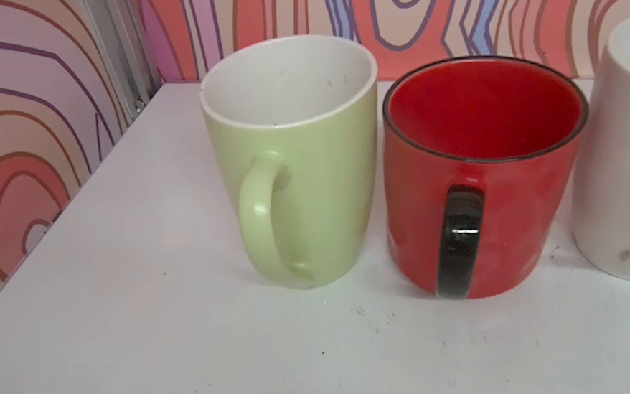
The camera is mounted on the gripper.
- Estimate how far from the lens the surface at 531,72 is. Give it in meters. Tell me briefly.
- The camera is separated from the surface at 531,72 by 0.251 m.
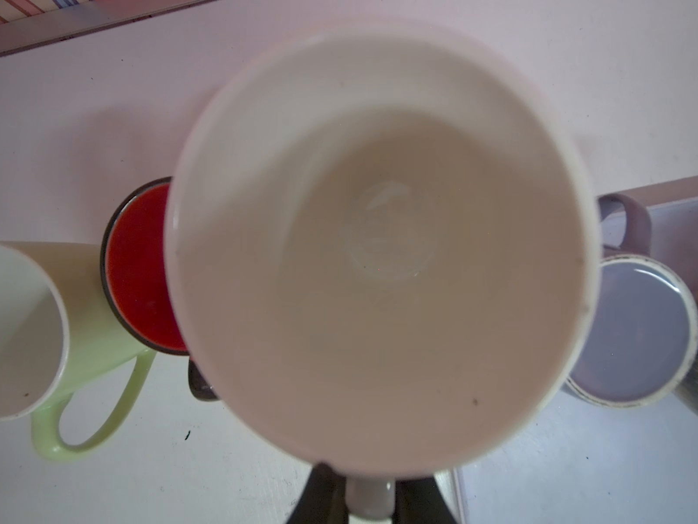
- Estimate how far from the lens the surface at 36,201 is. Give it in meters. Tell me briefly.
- The camera is separated from the surface at 36,201 by 0.261 m.
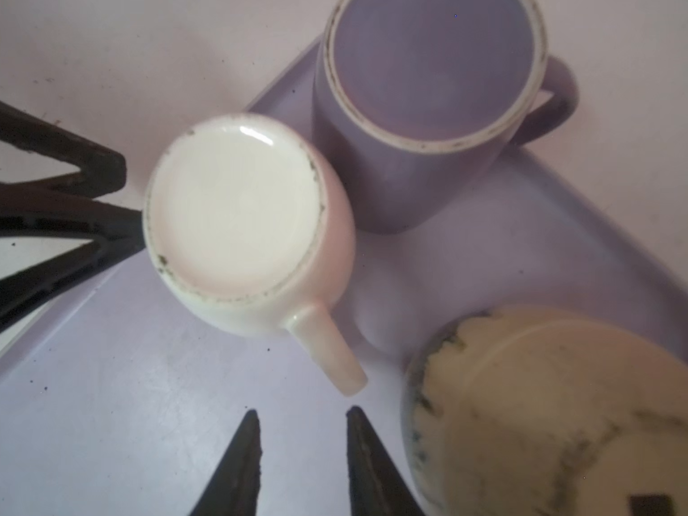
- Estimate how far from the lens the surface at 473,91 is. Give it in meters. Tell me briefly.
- The camera is separated from the surface at 473,91 by 0.107 m.
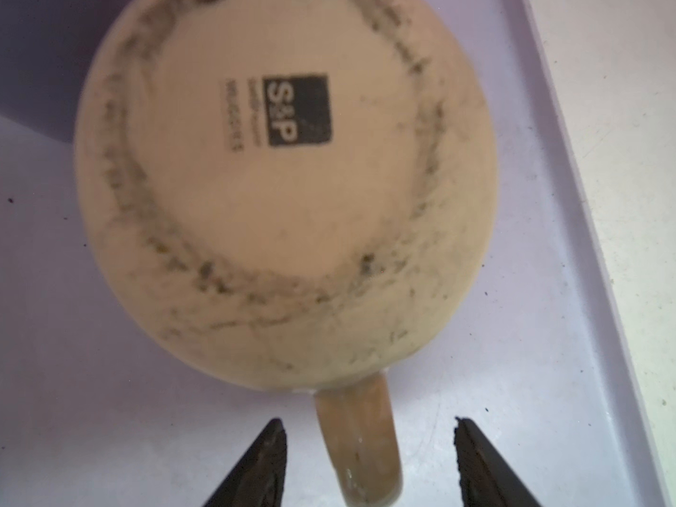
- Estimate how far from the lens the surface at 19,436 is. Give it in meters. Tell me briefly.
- The camera is separated from the surface at 19,436 by 0.137 m.
